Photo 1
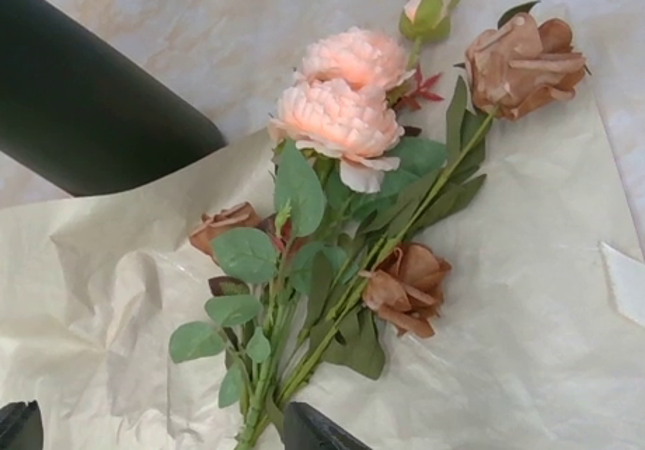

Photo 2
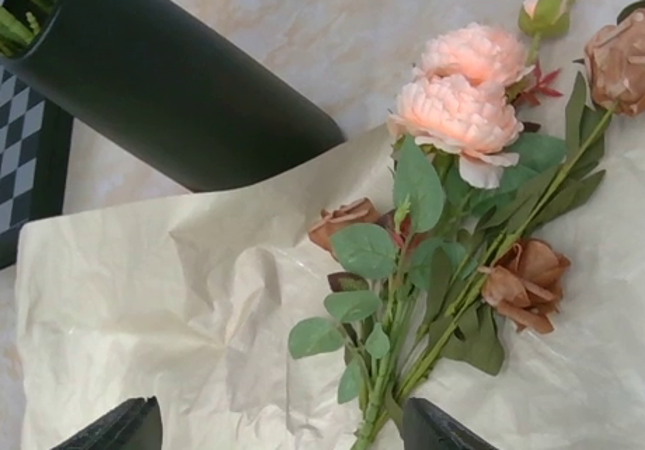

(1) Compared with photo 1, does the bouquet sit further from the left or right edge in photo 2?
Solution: Left
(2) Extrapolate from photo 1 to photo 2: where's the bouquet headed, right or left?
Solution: Right
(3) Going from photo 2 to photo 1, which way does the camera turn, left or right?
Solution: Right
